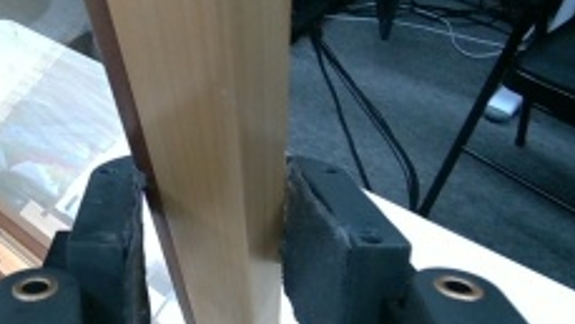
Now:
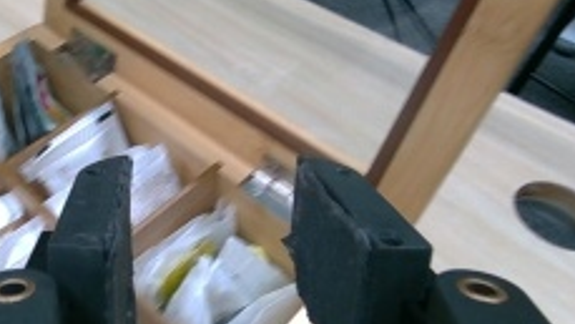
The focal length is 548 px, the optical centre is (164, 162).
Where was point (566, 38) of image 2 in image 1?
[494, 106]
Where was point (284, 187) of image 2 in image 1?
out of view
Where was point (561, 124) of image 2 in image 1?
[458, 241]
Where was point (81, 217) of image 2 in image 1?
on the gripper
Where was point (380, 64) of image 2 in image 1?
hidden
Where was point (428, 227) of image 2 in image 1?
out of view
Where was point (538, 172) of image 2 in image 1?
hidden
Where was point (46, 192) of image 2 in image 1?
out of view
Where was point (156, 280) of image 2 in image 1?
out of view
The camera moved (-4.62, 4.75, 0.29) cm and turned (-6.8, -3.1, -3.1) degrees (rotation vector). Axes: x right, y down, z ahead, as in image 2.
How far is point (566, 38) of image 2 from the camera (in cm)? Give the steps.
In image 1: (494, 106)
Lens distortion: small
Without the rotation = (494, 106) rotated by (6.8, 3.1, 3.1) degrees = (547, 56)
Parallax in x = 547 - 566 = -19 px
Pixels from centre = 547 - 164 = 383 px
Depth = (focal length * move right - pixels from centre * move ahead) / parallax = (548 * (-4.62) - 383 * 0.29) / (-19) = (-2531.76 - 111.07) / (-19) = -2642.83 / (-19) = 139.1 cm
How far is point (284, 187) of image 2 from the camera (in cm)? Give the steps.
In image 1: out of view, so can't triangulate
Depth by eye ~ 23.7 cm
